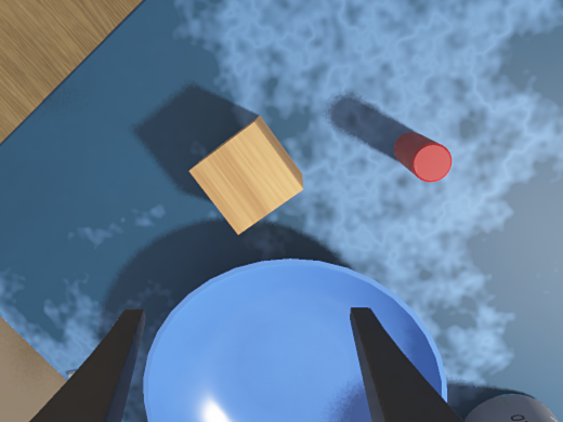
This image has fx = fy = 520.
The camera is separated from the cube near 248,175 by 28 cm.
Of the cylinder near 422,156 and the bowl near 275,373, the lower depth value goes to the cylinder.
In this image, the depth of the point at 190,221 is roughly 34 cm.
Between the point at 89,30 and the bowl near 275,373, the distance is 94 cm.
